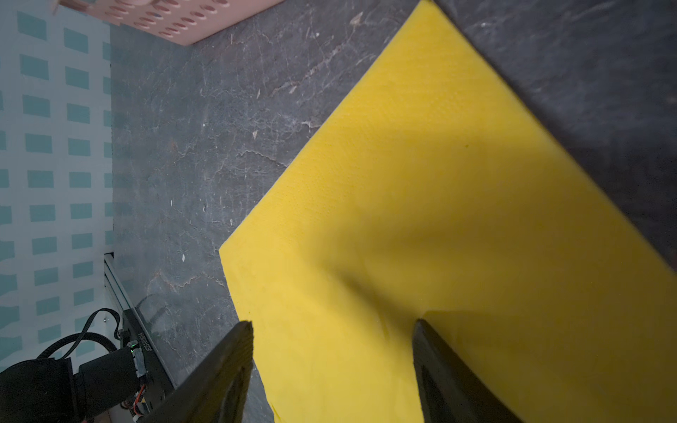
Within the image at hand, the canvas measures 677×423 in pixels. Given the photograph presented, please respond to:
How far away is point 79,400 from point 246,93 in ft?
1.233

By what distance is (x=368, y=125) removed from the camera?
10.6 cm

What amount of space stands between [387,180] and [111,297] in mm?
647

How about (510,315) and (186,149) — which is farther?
(186,149)

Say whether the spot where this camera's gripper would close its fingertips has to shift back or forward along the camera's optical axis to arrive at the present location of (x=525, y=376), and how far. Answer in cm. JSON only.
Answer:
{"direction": "back", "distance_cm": 1.9}

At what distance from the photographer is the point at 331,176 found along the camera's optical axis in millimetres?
120

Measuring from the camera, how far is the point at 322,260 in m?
0.127

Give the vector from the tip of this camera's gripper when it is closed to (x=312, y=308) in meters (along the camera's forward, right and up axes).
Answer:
(0.039, -0.010, -0.005)

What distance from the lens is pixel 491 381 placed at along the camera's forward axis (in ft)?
0.268

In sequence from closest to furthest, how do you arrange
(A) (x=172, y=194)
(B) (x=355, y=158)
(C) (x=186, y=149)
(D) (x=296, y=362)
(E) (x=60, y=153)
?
(B) (x=355, y=158)
(D) (x=296, y=362)
(C) (x=186, y=149)
(A) (x=172, y=194)
(E) (x=60, y=153)

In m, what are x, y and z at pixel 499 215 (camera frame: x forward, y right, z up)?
(0.078, 0.055, -0.004)

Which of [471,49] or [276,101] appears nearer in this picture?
[471,49]

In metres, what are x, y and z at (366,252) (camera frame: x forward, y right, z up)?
(0.109, 0.016, -0.022)

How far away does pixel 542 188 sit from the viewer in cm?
7.1

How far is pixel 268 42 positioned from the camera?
148 mm

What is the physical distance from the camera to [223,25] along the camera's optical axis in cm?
16.8

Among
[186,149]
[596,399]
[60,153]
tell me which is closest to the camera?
[596,399]

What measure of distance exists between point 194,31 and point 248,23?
53mm

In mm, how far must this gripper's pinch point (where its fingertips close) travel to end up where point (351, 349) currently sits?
31

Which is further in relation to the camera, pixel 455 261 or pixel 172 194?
pixel 172 194

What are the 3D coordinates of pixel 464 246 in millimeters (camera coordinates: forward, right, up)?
(84, 47, -15)

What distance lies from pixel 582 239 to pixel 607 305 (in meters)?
0.017

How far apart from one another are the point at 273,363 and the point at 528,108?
0.602 ft

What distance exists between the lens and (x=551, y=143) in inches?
2.74

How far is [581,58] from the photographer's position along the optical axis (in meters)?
0.066

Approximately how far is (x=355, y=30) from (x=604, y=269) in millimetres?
120

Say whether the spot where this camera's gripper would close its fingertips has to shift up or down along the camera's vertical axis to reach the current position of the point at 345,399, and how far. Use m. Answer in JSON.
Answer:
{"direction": "down", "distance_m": 0.045}
